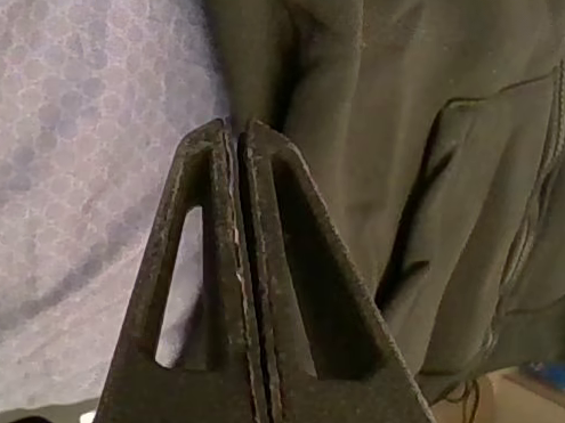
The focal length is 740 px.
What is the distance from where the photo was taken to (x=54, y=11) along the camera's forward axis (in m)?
0.209

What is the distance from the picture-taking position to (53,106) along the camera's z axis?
0.219 m

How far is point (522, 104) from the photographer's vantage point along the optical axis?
0.367m

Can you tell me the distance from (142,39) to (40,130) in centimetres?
4.4

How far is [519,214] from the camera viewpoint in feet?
1.312

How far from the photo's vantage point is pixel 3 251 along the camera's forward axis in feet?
0.740

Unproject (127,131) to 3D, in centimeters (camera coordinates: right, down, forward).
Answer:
(-5.2, -2.6, 23.9)

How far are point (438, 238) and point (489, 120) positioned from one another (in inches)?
2.29

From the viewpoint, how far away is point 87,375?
0.959ft

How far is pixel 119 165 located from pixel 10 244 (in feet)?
0.143

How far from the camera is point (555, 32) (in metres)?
0.364

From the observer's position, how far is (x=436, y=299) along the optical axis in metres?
0.381

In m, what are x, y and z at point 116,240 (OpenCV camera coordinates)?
(-0.058, 0.010, 0.252)

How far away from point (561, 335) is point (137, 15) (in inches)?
14.65

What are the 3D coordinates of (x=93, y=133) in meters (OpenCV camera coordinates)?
(-0.061, -0.025, 0.231)

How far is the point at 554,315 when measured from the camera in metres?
0.483
